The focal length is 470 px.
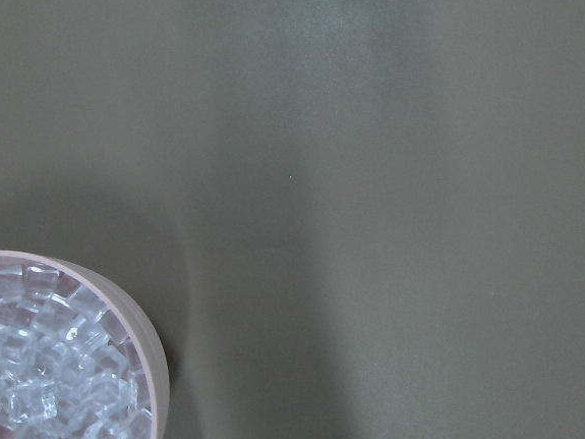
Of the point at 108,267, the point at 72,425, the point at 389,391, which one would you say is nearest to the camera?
the point at 72,425

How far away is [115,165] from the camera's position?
15.23 inches

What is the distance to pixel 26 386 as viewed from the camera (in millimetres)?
332

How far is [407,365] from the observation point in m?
0.359

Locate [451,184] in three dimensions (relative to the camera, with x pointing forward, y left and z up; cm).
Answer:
(35.5, -12.0, 2.6)

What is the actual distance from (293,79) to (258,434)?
0.282 metres

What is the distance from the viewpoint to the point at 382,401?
0.362 metres

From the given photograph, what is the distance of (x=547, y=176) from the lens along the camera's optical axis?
13.63 inches

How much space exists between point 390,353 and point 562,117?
0.218 metres

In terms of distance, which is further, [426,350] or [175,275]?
[175,275]

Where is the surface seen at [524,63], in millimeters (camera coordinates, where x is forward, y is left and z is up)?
(348, -173, 116)

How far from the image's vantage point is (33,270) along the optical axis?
332 millimetres

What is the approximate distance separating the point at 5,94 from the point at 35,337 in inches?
8.22

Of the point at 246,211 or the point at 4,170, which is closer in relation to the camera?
the point at 246,211

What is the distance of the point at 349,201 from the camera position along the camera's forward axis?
36.4cm

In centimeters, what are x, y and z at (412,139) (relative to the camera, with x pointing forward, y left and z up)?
(35.8, -9.2, 6.1)

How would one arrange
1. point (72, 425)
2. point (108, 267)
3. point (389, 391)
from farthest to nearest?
point (108, 267) → point (389, 391) → point (72, 425)

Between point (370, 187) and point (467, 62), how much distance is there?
0.387ft

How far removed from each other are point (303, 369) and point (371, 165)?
16.8cm

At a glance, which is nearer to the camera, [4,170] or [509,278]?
[509,278]

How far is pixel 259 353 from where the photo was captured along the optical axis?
0.374 m

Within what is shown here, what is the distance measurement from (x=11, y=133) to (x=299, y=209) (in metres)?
0.251

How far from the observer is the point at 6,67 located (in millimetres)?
398
